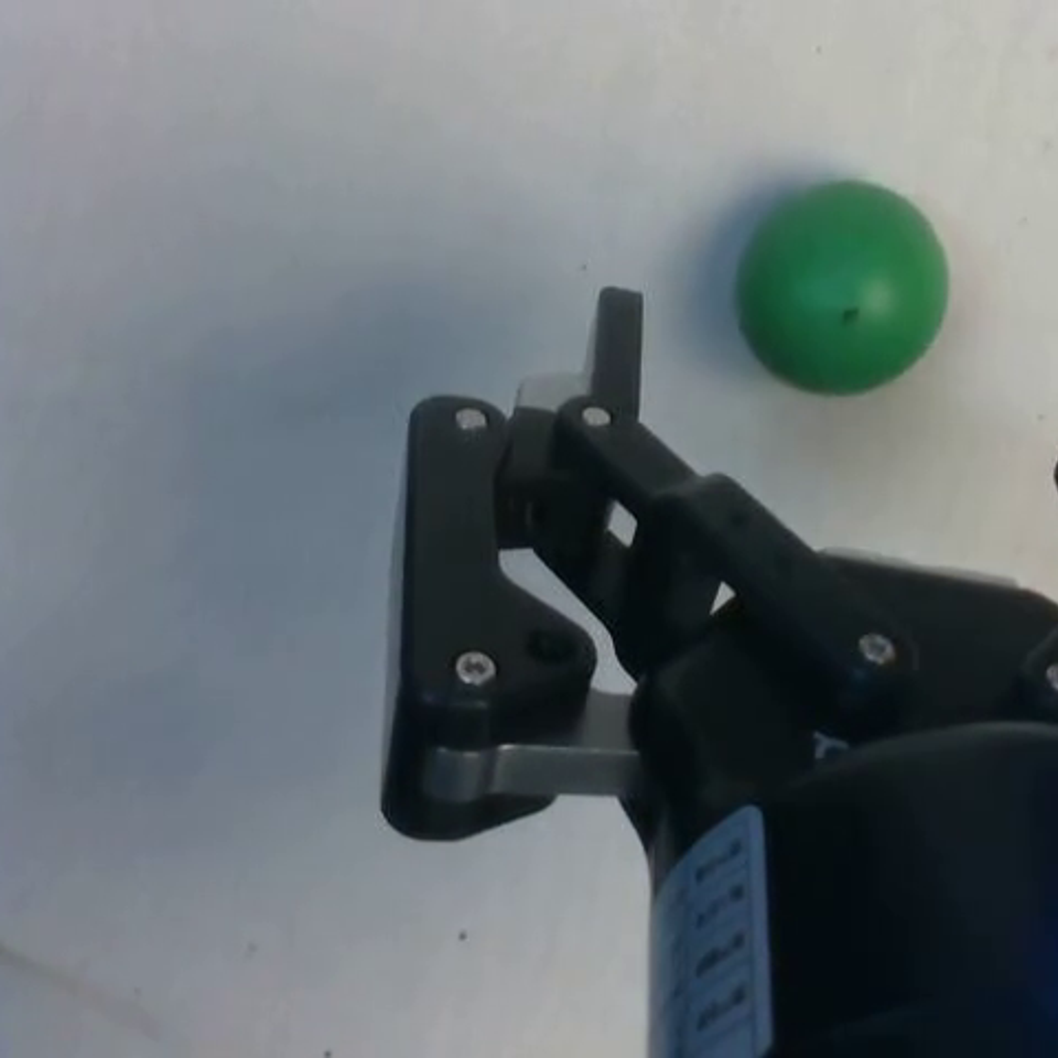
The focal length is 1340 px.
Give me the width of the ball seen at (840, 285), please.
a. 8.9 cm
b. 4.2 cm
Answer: b
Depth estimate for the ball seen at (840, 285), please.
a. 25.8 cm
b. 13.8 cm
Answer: a
